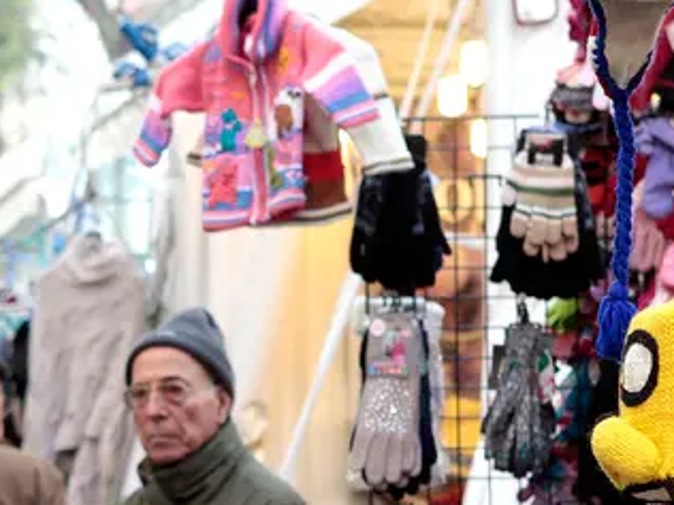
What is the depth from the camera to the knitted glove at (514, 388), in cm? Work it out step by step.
Opposite edges: (537, 323), (512, 476)
Physical span across the line of sight ≈ 34.3 cm
Span in pixels = sqrt((537 - 512)^2 + (476 - 323)^2) = 155 px
Focal length ≈ 2480 px
Depth = focal length * physical span / span in pixels = 2480 * 34.3 / 155 = 548.8 cm
